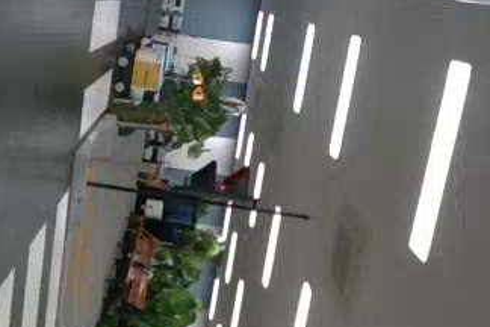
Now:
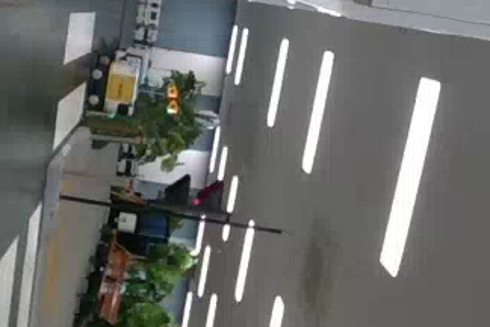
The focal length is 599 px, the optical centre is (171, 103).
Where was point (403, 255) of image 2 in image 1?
[432, 241]
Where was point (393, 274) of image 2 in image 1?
[423, 260]
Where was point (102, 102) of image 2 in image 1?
[128, 89]
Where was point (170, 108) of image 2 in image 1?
[195, 94]
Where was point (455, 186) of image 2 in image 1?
[487, 170]
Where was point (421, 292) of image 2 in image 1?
[451, 278]
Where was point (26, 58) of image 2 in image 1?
[52, 45]
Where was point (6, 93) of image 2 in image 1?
[33, 80]
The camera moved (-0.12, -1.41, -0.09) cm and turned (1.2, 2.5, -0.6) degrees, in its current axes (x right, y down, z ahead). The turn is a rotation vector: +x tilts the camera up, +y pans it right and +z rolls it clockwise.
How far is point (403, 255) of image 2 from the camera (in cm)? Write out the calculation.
Match in image 1: (432, 241)
Lens distortion: small
Without the rotation = (432, 241) rotated by (-1.2, -2.5, 0.6) degrees = (401, 254)
Shift in x = 401 − 403 = -2 px, too small to triangulate
Depth ≈ 371.0 cm
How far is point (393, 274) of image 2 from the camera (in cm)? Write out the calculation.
Match in image 1: (423, 260)
Lens distortion: small
Without the rotation = (423, 260) rotated by (-1.2, -2.5, 0.6) degrees = (392, 273)
Shift in x = 392 − 393 = -1 px, too small to triangulate
Depth ≈ 379.5 cm
